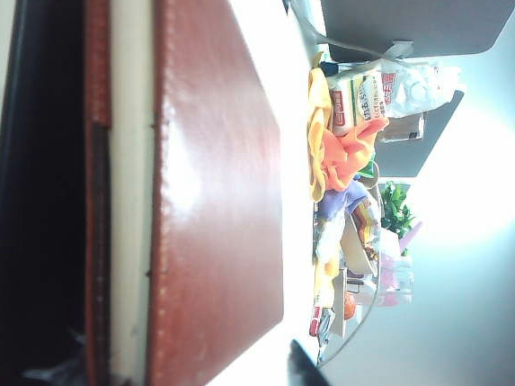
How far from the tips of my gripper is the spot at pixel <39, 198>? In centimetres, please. 5.5cm
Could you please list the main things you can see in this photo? I can see a brown leather-like cover with pale page edges, a white surface, colourful cloths, plastic packaging, grey panels, a cable and a leafy plant.
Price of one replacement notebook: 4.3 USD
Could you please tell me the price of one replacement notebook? 4.3 USD
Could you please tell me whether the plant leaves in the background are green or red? They are green.
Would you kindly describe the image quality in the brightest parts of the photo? Overexposed and washed out.
